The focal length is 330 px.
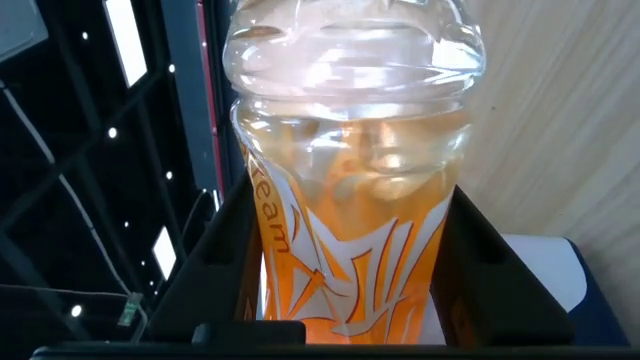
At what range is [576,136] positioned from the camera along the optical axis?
6.23 inches

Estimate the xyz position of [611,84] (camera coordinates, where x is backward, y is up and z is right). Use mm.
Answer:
(-144, 43, 130)

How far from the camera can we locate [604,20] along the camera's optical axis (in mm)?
151

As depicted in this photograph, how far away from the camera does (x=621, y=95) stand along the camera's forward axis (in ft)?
0.456

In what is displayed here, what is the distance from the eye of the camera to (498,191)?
21.8cm

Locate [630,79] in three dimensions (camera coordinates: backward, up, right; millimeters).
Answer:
(-136, 43, 131)

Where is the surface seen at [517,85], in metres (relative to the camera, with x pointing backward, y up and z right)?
(-0.209, 0.061, 0.128)

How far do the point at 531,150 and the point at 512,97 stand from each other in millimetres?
45

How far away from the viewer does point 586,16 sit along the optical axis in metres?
0.162

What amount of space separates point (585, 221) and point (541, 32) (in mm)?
116

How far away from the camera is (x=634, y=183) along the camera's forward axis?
0.129m

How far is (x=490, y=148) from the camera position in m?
0.233

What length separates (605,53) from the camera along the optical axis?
149mm

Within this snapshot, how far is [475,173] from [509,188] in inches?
1.95

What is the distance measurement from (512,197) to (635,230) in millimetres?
78

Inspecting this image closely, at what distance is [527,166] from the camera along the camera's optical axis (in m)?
0.191
